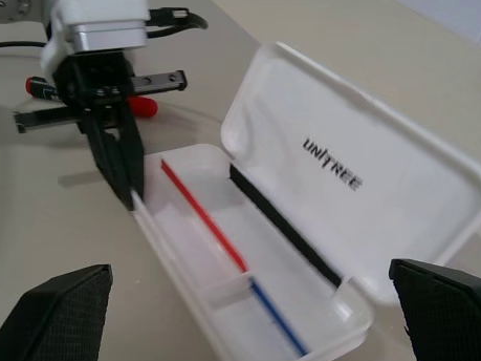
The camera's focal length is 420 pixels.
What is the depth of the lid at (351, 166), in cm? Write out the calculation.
True size ≈ 9.6 cm
Opposite edges: (306, 239), (388, 108)
Apparent size = √((388 − 306)² + (239 − 108)²) = 155 px
Depth = focal length × true size ÷ apparent size = 420 × 9.6 ÷ 155 = 26.0 cm
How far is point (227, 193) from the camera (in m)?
0.336
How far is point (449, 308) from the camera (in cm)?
7.7
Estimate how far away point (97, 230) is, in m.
0.293
